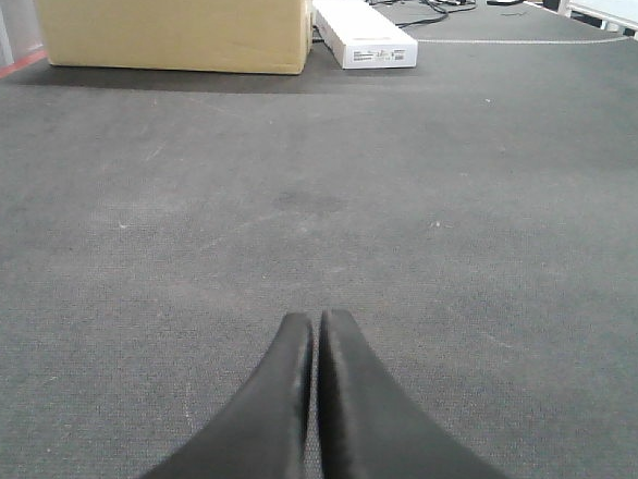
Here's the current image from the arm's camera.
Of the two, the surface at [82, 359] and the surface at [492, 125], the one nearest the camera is the surface at [82, 359].
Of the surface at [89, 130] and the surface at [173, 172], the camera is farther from the surface at [89, 130].
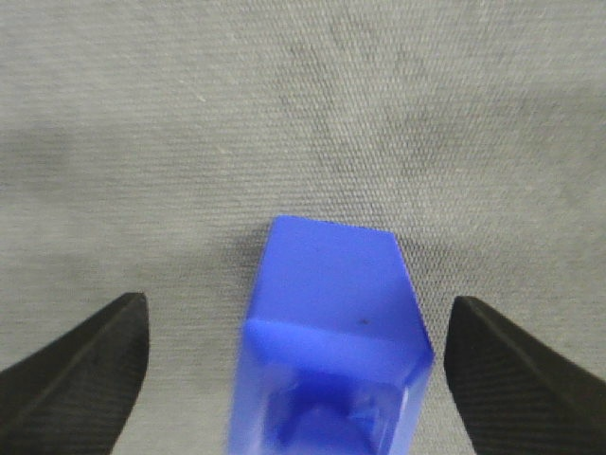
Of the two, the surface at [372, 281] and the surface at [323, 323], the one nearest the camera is the surface at [323, 323].
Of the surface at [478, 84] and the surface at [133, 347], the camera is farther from the surface at [478, 84].
